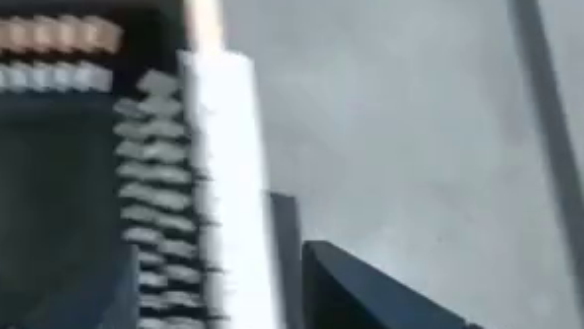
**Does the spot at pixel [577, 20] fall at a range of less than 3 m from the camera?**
Yes

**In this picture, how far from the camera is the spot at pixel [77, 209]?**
0.33 m

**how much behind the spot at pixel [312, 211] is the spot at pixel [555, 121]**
0.28 m

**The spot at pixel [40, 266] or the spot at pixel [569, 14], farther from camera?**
The spot at pixel [569, 14]

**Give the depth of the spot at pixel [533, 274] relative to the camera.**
1.45 m

